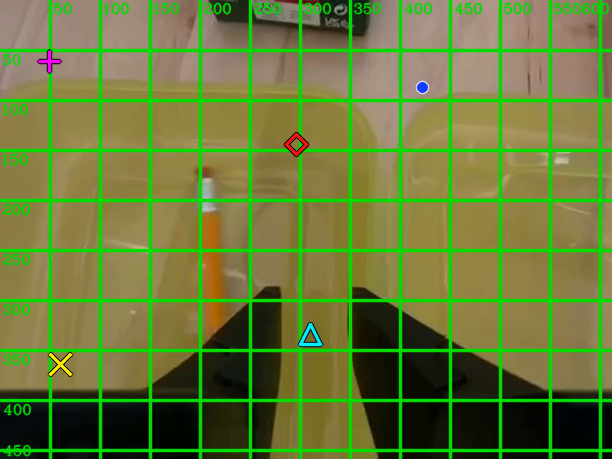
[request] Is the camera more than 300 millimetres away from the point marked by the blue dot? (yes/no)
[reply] No.
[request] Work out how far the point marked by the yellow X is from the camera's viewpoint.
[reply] 168 millimetres.
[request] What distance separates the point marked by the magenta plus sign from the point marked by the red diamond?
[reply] 140 millimetres.
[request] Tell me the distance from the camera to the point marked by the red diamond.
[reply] 182 millimetres.
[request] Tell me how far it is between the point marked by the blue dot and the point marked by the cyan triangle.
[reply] 119 millimetres.
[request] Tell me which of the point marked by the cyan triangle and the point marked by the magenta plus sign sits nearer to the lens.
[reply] The point marked by the cyan triangle.
